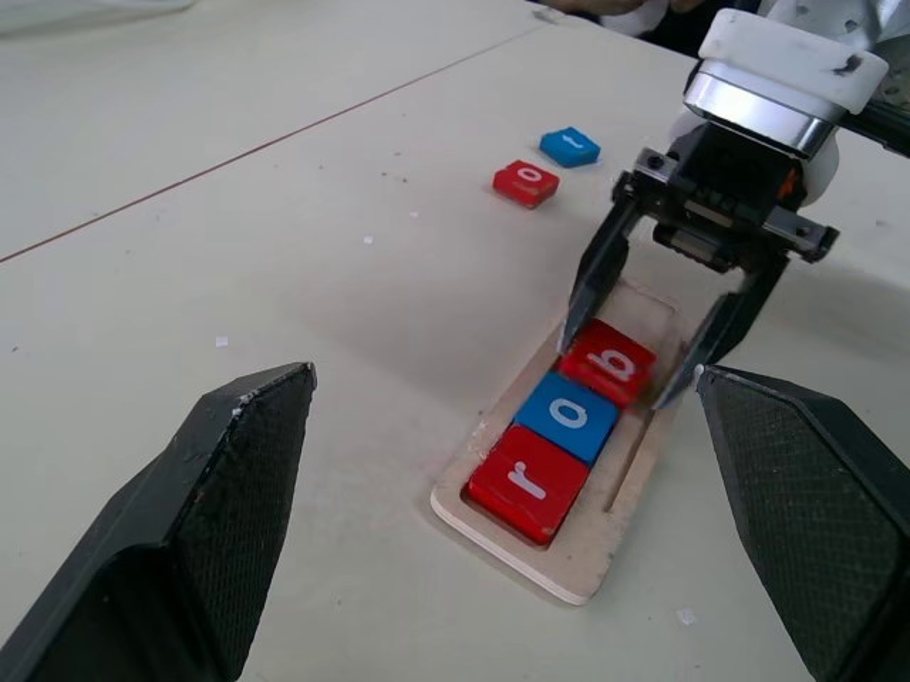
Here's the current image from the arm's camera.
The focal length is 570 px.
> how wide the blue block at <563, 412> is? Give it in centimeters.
3.1 cm
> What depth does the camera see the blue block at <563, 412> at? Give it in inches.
8.1 in
